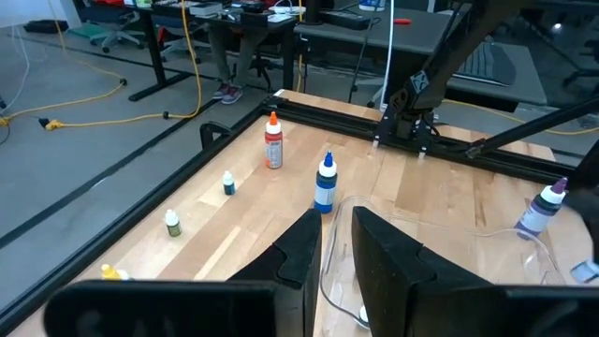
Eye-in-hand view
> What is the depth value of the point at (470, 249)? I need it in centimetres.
51.2 centimetres, roughly.
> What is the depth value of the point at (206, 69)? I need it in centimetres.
340.0 centimetres, roughly.
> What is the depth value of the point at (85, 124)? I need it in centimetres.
233.4 centimetres, roughly.
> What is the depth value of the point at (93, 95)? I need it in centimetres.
272.2 centimetres, roughly.
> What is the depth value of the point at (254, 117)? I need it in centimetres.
81.1 centimetres, roughly.
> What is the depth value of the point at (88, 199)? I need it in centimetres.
169.1 centimetres, roughly.
